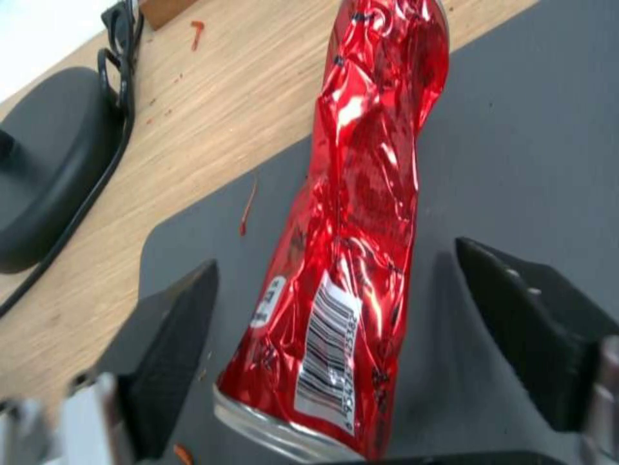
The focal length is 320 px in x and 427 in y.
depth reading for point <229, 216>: 200 mm
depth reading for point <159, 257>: 206 mm
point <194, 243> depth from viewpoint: 202 mm
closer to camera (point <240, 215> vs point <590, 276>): point <590, 276>
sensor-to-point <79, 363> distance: 197 mm
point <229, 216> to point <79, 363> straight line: 118 mm
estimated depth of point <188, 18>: 317 mm
